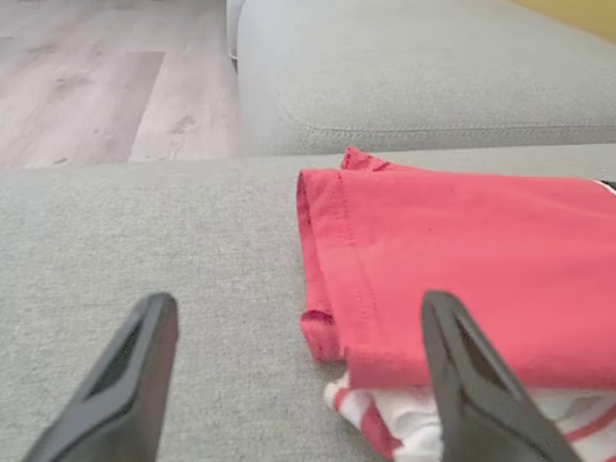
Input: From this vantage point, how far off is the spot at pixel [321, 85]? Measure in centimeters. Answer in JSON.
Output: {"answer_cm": 69.1}
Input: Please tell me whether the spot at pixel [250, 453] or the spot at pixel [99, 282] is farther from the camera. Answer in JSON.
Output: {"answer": "spot at pixel [99, 282]"}
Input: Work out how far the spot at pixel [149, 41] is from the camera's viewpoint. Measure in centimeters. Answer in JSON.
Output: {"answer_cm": 246.5}
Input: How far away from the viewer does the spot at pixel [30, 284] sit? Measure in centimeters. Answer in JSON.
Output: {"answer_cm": 27.2}
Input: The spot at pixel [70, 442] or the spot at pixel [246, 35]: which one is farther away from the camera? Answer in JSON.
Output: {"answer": "spot at pixel [246, 35]"}
